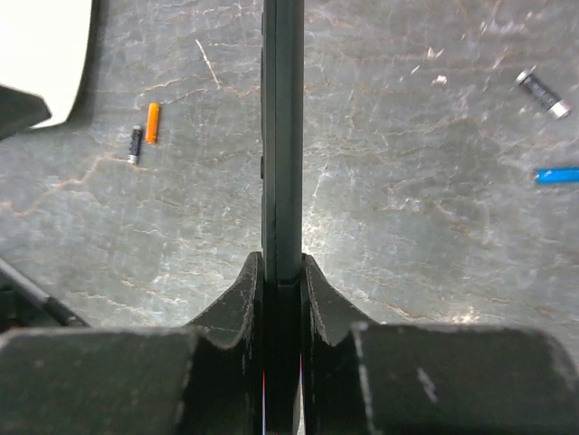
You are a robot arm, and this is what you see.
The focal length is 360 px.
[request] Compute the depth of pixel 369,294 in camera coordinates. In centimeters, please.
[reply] ~28.5 cm
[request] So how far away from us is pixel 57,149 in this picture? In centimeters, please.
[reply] ~43.8 cm
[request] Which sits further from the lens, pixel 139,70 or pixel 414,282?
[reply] Pixel 139,70
